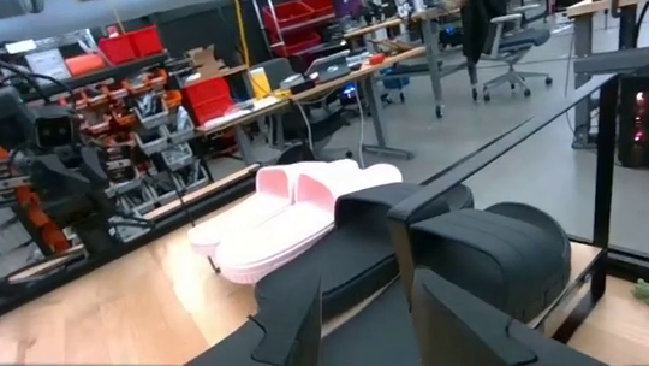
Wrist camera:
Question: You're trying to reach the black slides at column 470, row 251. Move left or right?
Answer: Right.

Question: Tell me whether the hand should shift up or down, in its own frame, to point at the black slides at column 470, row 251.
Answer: Down.

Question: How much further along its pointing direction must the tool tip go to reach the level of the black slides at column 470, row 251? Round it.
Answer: About 5 inches.

